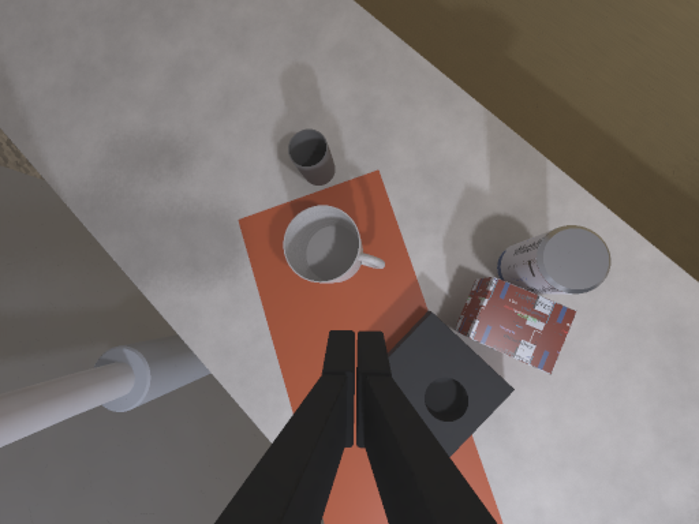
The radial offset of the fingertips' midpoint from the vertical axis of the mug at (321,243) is 100 millimetres.
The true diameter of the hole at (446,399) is 51 millimetres.
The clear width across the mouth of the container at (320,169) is 47 millimetres.
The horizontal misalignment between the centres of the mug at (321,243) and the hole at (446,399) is 230 millimetres.
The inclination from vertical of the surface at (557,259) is 90 deg.
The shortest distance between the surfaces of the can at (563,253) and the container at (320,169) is 250 millimetres.
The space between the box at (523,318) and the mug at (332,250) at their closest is 115 millimetres.
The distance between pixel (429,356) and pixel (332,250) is 187 millimetres.
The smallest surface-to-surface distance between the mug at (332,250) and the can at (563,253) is 145 millimetres.
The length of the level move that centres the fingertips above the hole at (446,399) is 130 millimetres.
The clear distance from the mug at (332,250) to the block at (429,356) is 80 millimetres.
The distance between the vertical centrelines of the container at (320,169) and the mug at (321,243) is 125 millimetres.
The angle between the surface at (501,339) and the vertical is 90 deg.
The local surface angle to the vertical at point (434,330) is 90 deg.
